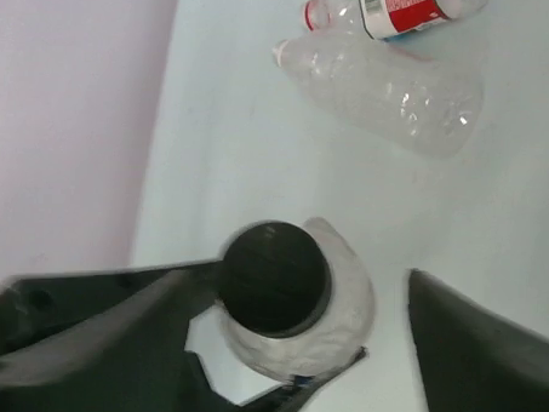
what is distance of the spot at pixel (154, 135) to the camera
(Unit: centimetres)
73.3 cm
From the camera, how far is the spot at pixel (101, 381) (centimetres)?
8.5 cm
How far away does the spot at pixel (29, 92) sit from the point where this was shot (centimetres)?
67.2 cm
